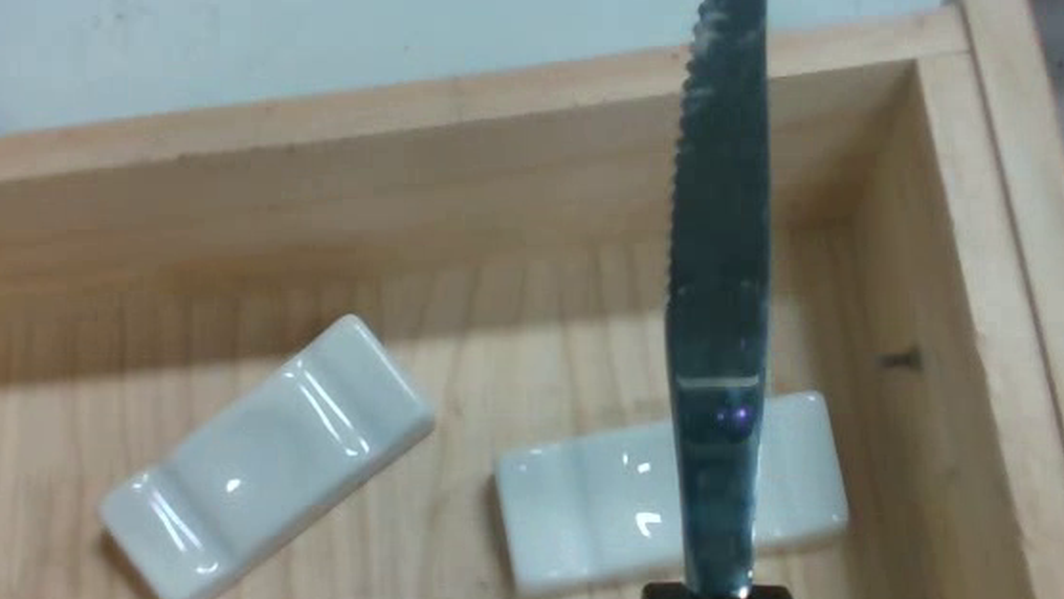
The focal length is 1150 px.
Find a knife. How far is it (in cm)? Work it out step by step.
Position in the image: (718, 272)
Edge pixels: (669, 289), (768, 292)
Size in the image = √((768 − 669)² + (292 − 289)²) = 99 px
Actual size ≈ 1.4 cm
Depth = focal length × actual size / size in the image = 1150 × 1.4 / 99 = 16.3 cm
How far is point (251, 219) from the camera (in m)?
0.377
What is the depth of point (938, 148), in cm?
31.9
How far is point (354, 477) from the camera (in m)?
0.387
